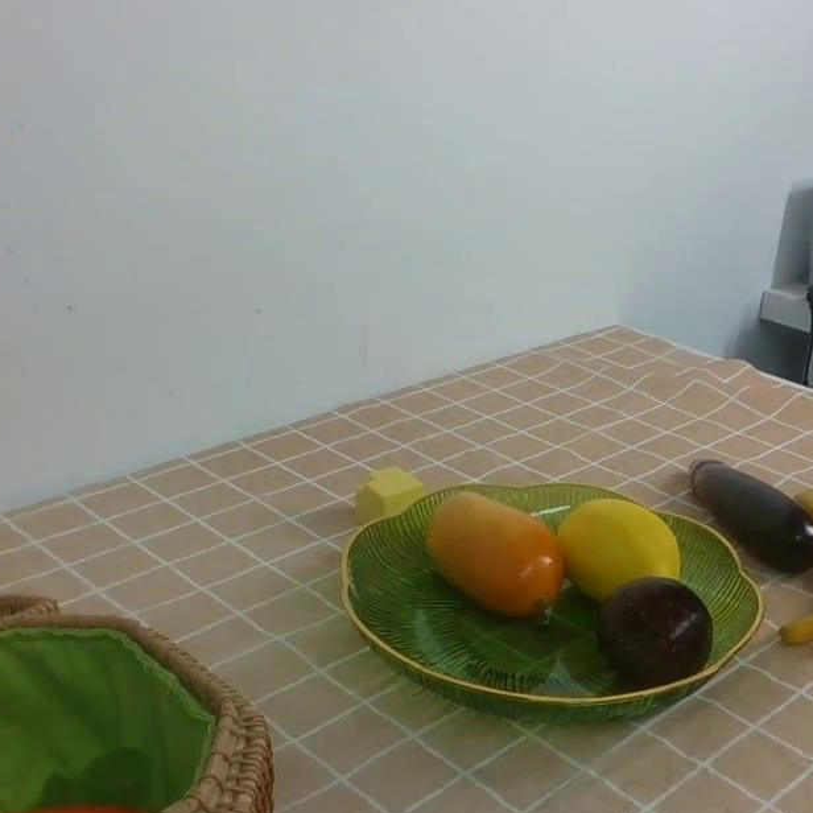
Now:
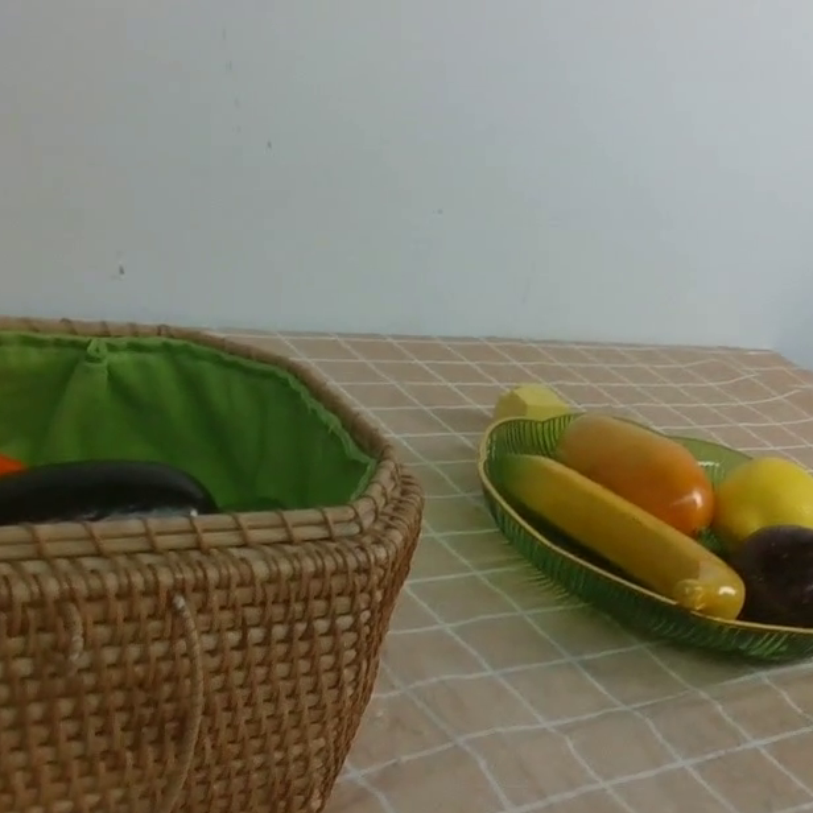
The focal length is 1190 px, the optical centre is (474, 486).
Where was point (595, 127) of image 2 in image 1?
[384, 190]
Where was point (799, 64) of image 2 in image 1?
[564, 68]
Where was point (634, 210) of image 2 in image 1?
[445, 250]
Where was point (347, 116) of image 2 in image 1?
[138, 263]
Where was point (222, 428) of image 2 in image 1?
[72, 701]
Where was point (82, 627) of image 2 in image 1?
out of view
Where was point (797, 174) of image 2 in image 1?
[593, 165]
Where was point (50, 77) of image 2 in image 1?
out of view
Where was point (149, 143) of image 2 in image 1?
out of view
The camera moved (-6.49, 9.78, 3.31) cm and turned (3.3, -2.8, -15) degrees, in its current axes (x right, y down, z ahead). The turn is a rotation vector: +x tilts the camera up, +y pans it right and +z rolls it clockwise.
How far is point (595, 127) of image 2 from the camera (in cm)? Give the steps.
In image 1: (384, 190)
Lens distortion: small
With the camera's turn undone = (384, 190) rotated by (-3.3, 2.8, 15) degrees = (512, 256)
Parallax in y = 256 - 127 = 129 px
Pixels from centre = 256 - 486 = -230 px
Depth = (focal length * move down - pixels from centre * move ahead) / parallax = (1190 * 9.78 - (-230) * 3.31) / 129 = (11638.2 - (-761.3)) / 129 = 12399.5 / 129 = 96.1 cm
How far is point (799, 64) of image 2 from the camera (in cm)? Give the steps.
In image 1: (564, 68)
Lens distortion: small
With the camera's turn undone = (564, 68) rotated by (-3.3, 2.8, 15) degrees = (715, 185)
Parallax in y = 185 - 64 = 121 px
Pixels from centre = 185 - 486 = -301 px
Depth = (focal length * move down - pixels from centre * move ahead) / parallax = (1190 * 9.78 - (-301) * 3.31) / 121 = (11638.2 - (-996.31)) / 121 = 12634.51 / 121 = 104.4 cm
